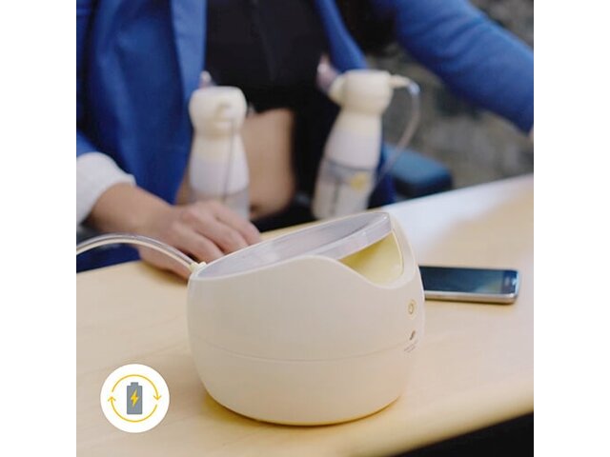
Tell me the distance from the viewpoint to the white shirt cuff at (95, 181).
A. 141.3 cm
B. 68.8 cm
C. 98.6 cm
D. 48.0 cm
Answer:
C.
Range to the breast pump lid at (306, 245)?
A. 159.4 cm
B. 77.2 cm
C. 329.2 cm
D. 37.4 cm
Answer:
B.
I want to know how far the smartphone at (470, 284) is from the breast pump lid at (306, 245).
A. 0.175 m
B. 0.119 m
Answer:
A.
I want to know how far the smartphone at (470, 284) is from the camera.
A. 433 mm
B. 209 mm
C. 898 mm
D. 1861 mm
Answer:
C.
